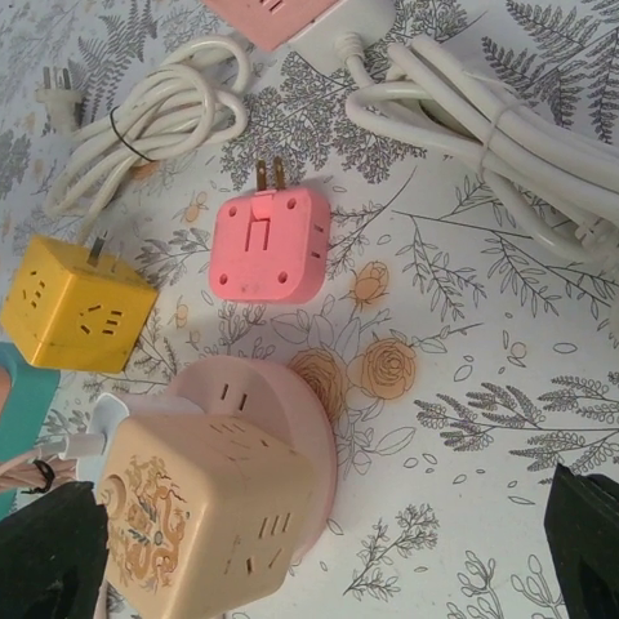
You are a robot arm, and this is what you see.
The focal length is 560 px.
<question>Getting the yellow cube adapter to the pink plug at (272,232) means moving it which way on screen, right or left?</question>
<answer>right</answer>
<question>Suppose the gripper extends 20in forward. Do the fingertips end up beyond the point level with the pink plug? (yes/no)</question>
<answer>yes</answer>
